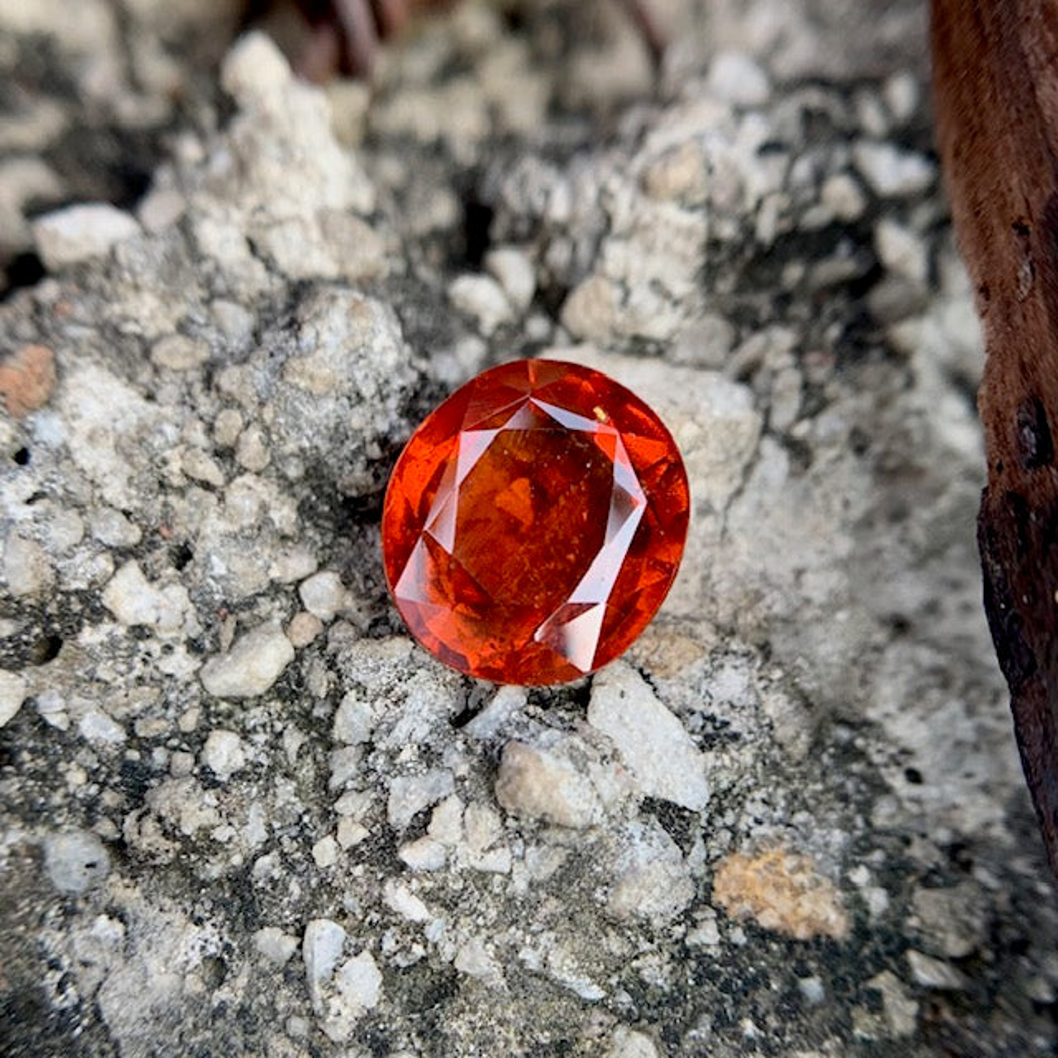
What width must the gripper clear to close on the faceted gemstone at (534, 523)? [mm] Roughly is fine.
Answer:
Close to 9 millimetres.
